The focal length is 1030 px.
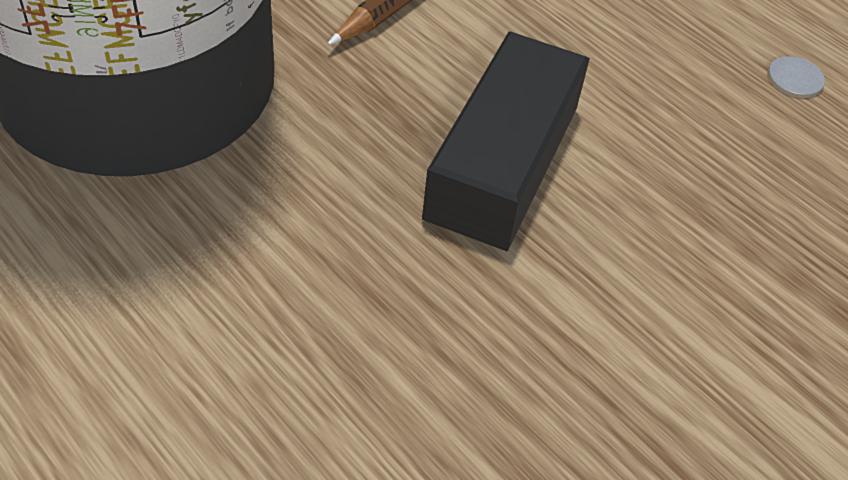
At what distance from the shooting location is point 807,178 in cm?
32.2

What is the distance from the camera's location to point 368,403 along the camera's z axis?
0.261 metres

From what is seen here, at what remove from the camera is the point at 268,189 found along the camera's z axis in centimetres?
30.3

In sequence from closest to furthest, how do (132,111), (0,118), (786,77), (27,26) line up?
(27,26) < (132,111) < (0,118) < (786,77)

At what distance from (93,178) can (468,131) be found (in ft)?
0.363

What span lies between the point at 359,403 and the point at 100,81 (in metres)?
0.109

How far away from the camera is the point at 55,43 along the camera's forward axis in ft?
0.862

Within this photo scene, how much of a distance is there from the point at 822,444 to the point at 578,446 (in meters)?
0.064

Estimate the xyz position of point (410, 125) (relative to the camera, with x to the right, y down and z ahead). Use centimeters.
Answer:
(-0.4, -3.6, 32.4)

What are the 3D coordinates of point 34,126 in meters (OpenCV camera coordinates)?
(-0.111, -0.032, 0.292)

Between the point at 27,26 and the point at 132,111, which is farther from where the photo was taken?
the point at 132,111

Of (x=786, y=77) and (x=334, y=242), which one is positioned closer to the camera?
(x=334, y=242)

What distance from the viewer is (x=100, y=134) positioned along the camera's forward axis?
11.35 inches

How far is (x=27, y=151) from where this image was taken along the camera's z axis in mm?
306

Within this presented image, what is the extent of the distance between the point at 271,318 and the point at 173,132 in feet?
0.207

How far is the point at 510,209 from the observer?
0.280m

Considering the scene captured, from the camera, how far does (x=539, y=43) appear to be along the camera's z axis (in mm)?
316
